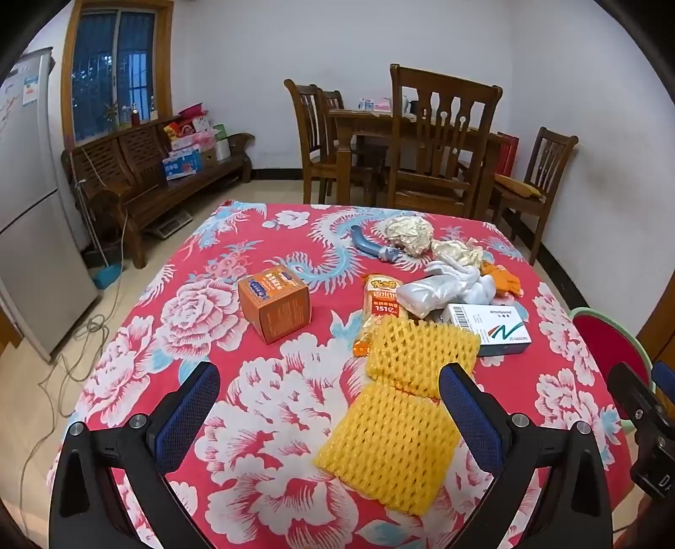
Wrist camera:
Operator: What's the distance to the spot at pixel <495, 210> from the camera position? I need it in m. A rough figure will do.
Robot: 1.25
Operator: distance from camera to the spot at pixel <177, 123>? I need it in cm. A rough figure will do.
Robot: 183
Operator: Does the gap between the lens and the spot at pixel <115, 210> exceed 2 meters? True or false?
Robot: false
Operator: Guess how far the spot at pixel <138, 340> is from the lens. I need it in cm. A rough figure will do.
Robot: 21
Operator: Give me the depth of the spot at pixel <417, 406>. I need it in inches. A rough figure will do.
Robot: 6
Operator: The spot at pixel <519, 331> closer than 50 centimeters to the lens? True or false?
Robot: true
